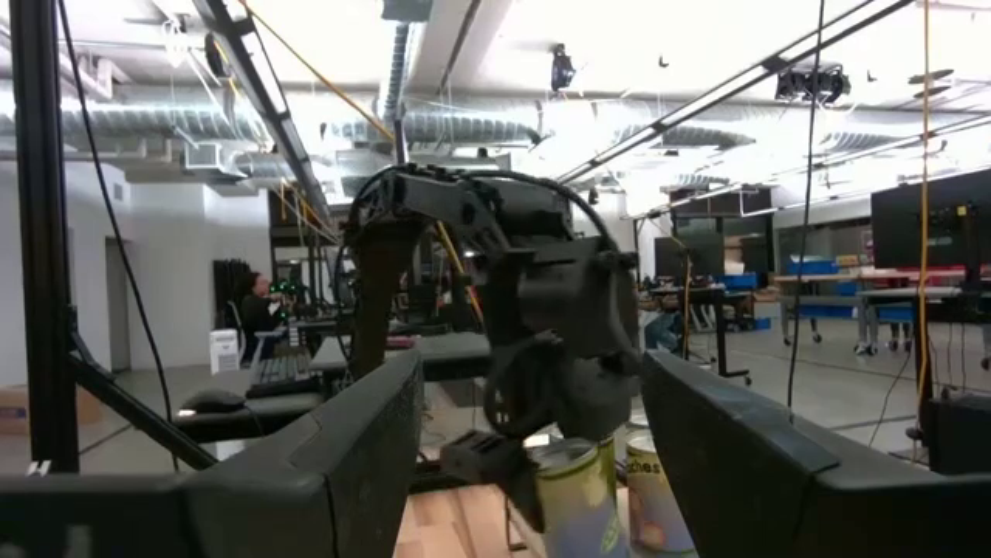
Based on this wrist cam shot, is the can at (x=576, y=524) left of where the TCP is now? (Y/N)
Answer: N
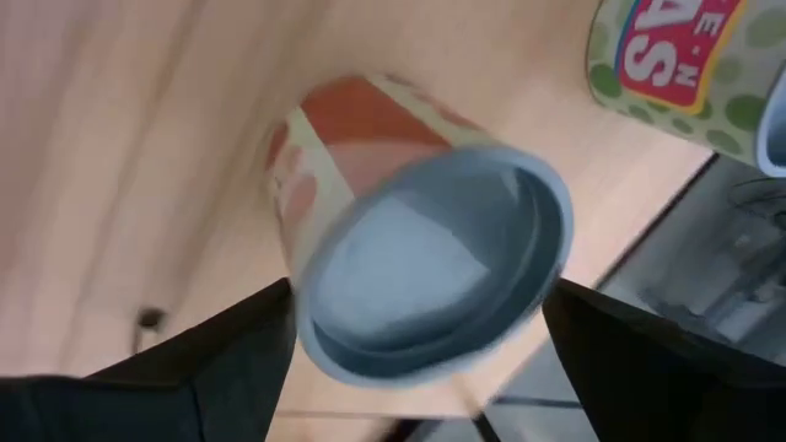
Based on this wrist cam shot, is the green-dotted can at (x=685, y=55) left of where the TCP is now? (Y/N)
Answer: N
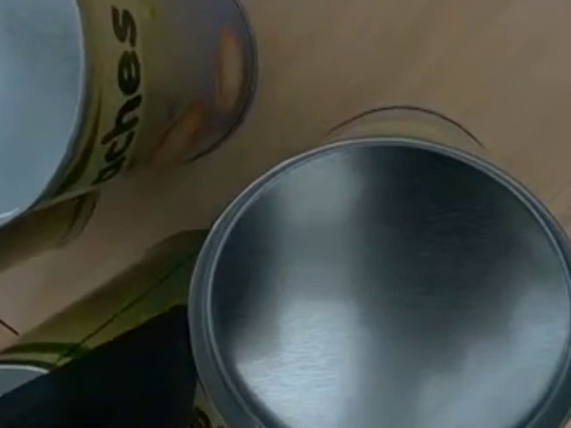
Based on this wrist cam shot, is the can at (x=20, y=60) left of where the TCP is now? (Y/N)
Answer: Y
